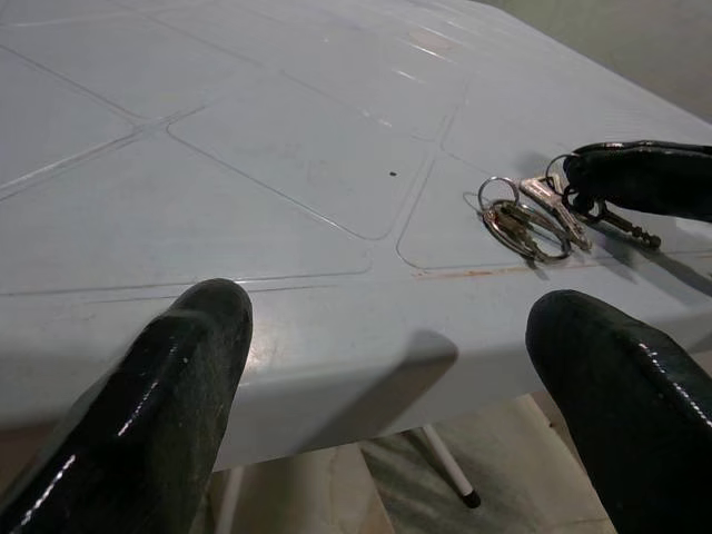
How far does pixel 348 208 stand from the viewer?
178mm

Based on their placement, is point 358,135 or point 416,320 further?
point 358,135

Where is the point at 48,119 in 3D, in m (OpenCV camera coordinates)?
(-0.117, -0.054, 0.167)

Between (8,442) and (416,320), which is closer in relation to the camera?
(8,442)

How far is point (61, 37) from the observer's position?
0.753ft

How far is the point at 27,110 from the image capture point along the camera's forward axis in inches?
6.61

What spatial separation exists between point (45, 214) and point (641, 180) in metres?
0.23

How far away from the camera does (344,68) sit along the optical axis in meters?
0.32

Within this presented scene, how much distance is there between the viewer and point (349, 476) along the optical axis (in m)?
0.83

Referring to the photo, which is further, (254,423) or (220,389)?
(254,423)

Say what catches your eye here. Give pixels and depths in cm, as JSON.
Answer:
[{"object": "keys", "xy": [523, 216], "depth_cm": 20.8}]

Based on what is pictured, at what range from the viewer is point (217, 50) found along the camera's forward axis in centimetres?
27.8

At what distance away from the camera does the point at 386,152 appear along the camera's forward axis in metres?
0.23

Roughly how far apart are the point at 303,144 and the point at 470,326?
0.386 feet

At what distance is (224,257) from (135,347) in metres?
0.07

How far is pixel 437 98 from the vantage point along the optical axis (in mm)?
318

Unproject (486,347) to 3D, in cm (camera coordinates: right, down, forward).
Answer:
(4.0, 2.6, 14.1)

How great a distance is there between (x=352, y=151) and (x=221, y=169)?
0.07m
